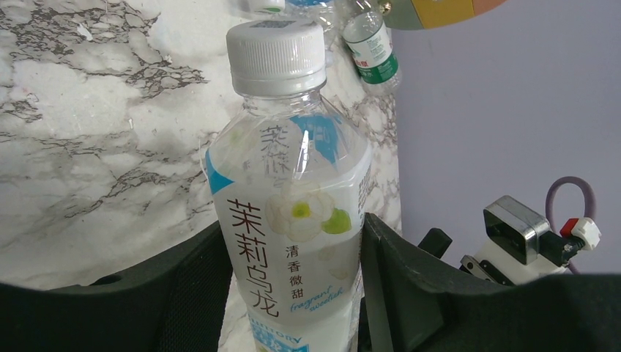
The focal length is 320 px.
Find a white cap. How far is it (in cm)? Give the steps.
Position in the image: (277, 49)
Edge pixels: (230, 62), (325, 52)
Size in the image = sqrt((325 - 230)^2 + (62 - 52)^2) = 96 px
True size: about 2.9 cm
Distance from the camera = focal length * true size / size in the image = 320 * 2.9 / 96 = 9.7 cm
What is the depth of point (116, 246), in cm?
20.3
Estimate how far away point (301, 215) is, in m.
0.10
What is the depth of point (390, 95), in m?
0.70
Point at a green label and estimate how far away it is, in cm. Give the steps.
Position in the image: (376, 75)
Edge pixels: (362, 77), (397, 64)
Size in the image = sqrt((397 - 362)^2 + (77 - 64)^2) = 37 px
True size: about 6.1 cm
Distance from the camera = focal length * true size / size in the image = 320 * 6.1 / 37 = 52.8 cm
